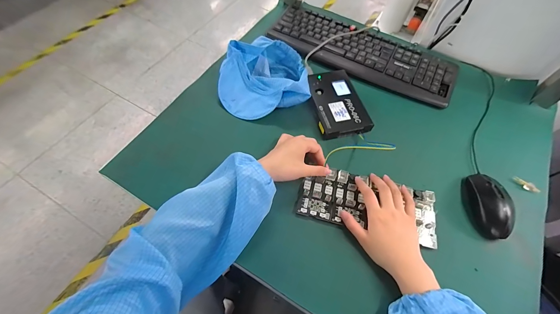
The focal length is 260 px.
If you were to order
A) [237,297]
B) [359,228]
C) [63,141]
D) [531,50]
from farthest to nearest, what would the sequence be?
1. [63,141]
2. [237,297]
3. [531,50]
4. [359,228]

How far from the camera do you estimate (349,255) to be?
408 millimetres

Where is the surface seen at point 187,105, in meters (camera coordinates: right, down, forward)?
(-0.190, -0.106, 0.544)

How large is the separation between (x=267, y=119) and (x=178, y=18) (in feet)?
5.374

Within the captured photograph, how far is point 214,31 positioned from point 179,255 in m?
1.676

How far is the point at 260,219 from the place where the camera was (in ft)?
1.284

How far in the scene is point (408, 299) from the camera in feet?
1.135

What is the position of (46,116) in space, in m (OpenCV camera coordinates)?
(-1.141, -0.200, 1.295)

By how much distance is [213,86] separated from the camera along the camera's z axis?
1.864 feet

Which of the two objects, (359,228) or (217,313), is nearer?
(359,228)

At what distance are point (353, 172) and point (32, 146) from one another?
4.829 ft

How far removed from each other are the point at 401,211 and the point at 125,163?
0.474 metres

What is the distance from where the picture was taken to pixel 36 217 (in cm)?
108.5

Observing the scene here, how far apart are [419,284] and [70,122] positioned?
1582 mm

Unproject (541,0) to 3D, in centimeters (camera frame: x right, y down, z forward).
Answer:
(52.0, -31.1, 52.6)

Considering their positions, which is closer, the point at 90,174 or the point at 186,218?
the point at 186,218

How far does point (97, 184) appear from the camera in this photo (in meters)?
1.172

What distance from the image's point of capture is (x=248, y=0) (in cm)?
174.5

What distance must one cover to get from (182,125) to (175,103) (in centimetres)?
4.4

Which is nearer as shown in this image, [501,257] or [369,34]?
[501,257]

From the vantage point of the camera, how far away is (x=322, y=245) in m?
0.419

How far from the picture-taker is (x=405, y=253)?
37.8 centimetres

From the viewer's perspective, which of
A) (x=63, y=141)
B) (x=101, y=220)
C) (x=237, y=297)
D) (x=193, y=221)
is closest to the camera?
(x=193, y=221)
